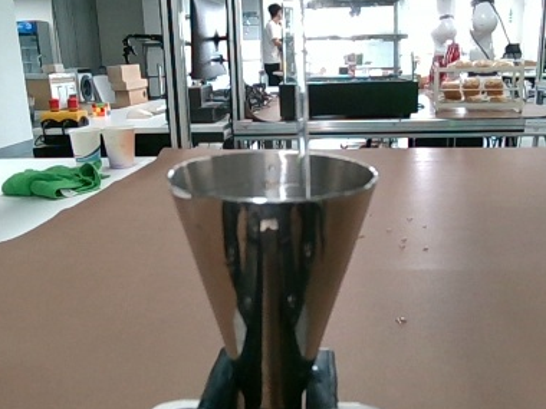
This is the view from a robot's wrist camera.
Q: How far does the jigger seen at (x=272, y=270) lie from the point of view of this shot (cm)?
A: About 11.4 cm from the camera.
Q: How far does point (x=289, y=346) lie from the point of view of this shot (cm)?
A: About 12.5 cm from the camera.
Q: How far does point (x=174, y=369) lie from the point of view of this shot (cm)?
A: About 41.2 cm from the camera.
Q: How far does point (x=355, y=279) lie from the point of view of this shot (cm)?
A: About 55.6 cm from the camera.
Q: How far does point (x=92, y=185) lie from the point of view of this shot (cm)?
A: About 104.4 cm from the camera.
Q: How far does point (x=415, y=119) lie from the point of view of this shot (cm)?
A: About 189.8 cm from the camera.
